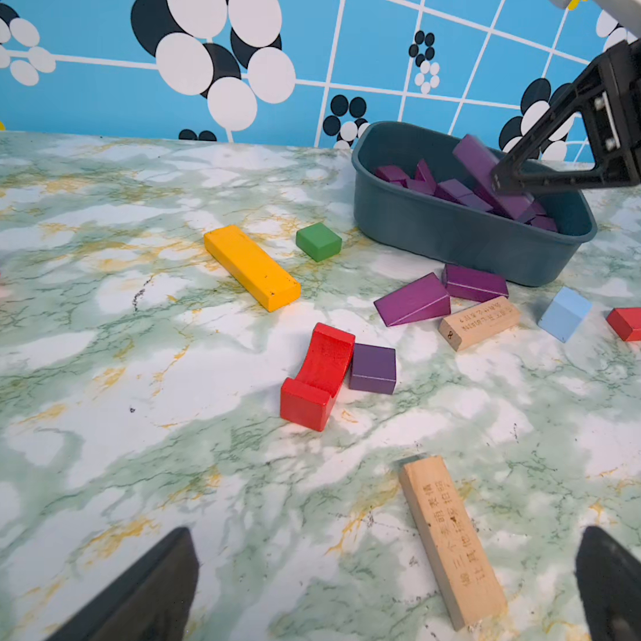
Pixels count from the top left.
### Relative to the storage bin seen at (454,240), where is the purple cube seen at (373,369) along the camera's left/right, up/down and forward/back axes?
Left 3.0 inches, down 4.0 inches and back 4.1 inches

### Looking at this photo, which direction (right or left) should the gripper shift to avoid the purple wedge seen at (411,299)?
Left

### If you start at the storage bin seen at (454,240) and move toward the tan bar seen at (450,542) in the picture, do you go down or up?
Down

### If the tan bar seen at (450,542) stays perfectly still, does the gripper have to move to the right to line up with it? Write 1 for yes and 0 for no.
1

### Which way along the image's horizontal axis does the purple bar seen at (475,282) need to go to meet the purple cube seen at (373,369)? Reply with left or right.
Left

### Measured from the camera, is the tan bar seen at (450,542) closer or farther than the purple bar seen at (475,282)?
Closer

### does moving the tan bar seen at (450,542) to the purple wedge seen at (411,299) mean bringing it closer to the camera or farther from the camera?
Farther

